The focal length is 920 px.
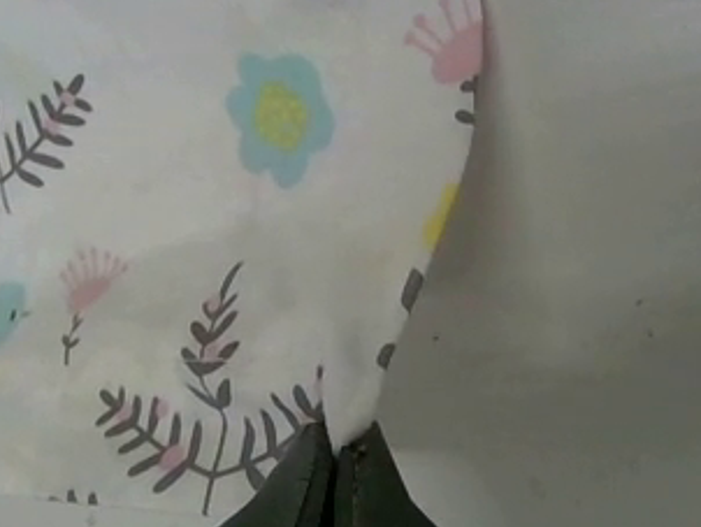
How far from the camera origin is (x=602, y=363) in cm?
16.2

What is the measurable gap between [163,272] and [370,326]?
51 mm

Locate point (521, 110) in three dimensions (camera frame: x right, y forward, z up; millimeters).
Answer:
(29, 154, 25)

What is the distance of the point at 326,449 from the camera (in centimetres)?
12.8

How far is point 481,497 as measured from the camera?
0.186 metres

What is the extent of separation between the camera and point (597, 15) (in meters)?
0.143

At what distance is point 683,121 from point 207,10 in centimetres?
8.9

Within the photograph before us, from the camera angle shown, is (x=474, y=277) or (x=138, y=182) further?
(x=138, y=182)

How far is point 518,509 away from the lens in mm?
182

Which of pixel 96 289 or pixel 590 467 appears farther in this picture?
pixel 96 289

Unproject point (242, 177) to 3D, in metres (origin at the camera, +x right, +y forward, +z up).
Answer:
(-0.021, 0.185, 0.017)

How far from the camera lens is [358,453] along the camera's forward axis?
4.88 inches

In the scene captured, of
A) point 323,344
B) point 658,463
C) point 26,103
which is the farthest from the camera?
point 26,103

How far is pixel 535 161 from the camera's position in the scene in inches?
6.14

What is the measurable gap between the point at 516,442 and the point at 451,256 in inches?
1.54

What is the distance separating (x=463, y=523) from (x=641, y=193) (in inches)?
3.23

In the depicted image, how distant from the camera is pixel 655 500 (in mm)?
166

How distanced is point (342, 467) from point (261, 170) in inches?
3.08

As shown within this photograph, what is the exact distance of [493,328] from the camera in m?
0.171

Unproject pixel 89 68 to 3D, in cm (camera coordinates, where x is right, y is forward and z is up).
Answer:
(-5.4, 19.5, 4.0)

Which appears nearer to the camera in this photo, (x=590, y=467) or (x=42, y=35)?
(x=590, y=467)

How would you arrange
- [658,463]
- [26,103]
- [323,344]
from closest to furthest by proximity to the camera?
1. [658,463]
2. [323,344]
3. [26,103]

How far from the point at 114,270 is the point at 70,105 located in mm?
37
